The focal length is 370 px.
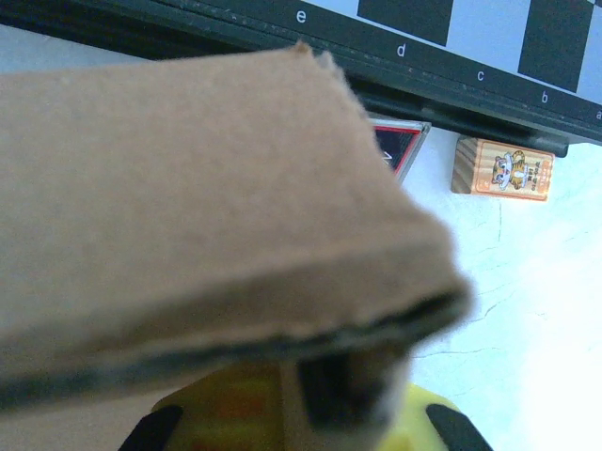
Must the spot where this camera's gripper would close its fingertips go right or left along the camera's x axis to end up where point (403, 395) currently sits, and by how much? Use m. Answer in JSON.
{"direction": "right", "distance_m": 0.018}

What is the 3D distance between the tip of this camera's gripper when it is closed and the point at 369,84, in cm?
11.3

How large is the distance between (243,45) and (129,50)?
49 mm

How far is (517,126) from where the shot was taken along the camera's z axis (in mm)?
193

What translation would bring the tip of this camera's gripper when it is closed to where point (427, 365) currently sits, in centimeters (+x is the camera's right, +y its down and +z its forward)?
(7.4, 4.5, 11.9)

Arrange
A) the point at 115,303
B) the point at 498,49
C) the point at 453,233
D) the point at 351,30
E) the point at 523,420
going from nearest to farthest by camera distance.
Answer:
the point at 115,303 < the point at 351,30 < the point at 498,49 < the point at 453,233 < the point at 523,420

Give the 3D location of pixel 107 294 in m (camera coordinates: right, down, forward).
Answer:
(-0.043, 0.015, 0.083)

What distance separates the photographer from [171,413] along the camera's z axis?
0.201 ft

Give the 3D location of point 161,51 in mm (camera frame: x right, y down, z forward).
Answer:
(-49, -64, 133)

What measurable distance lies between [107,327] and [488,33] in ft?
0.55

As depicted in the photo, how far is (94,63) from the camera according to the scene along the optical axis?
0.13 m

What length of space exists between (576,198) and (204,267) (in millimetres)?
259

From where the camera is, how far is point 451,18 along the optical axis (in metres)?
0.14

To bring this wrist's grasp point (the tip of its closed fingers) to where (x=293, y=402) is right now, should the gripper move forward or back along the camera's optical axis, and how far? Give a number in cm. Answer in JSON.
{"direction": "back", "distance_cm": 2.8}

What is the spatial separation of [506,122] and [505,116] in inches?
1.82

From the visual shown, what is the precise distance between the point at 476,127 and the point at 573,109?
0.135ft

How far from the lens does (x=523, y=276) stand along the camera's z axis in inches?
9.14

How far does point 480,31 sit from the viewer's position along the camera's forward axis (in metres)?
0.14

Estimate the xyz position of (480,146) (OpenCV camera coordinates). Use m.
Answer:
(0.093, -0.041, 0.186)

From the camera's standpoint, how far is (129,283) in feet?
0.28

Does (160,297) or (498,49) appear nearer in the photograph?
(160,297)

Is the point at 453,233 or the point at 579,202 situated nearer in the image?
the point at 453,233

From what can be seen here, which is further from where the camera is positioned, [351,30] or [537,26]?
[537,26]

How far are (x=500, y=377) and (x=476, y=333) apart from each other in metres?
0.04

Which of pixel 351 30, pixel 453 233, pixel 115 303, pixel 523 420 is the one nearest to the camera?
pixel 115 303

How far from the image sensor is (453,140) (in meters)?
0.20

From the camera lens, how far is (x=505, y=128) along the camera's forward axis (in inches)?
7.78
